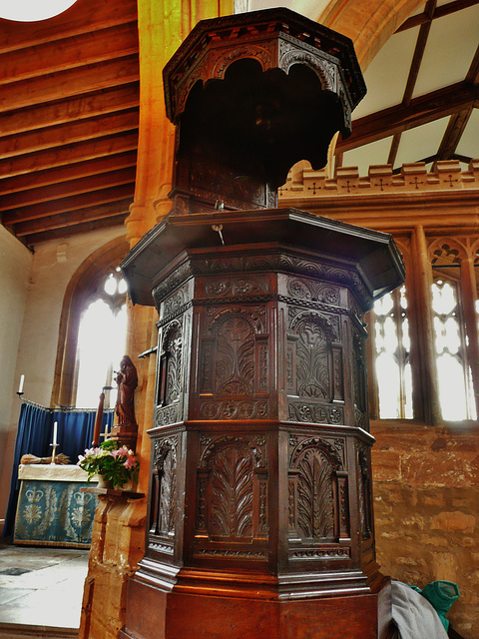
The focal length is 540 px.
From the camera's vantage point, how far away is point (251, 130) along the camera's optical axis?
3201mm

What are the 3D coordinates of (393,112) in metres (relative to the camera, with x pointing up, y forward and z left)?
(3.28, 8.59, -2.44)

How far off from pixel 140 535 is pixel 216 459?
4.14 ft

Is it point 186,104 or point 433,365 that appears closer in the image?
point 186,104

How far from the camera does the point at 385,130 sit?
852 cm

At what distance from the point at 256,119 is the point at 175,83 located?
0.50m

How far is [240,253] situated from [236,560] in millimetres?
1248

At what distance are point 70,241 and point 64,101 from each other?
13.6 feet

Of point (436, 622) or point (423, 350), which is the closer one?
point (436, 622)

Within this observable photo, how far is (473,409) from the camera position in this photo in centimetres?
416

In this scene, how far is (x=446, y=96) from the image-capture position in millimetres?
8508

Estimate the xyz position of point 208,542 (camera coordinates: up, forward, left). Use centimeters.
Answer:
(-86, 208, 12)

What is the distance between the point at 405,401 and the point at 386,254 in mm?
2224

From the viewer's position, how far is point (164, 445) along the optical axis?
2.43 m

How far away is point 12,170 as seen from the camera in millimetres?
8391

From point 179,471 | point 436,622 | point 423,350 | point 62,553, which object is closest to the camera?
point 179,471

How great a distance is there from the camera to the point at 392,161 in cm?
990

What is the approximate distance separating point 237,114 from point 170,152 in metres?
1.32

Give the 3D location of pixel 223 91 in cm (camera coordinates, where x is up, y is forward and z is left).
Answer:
(126, 300, 9)

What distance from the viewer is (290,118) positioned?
3.13 m

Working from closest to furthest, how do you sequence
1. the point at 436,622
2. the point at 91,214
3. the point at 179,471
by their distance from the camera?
the point at 179,471
the point at 436,622
the point at 91,214

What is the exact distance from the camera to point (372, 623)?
2.04 m
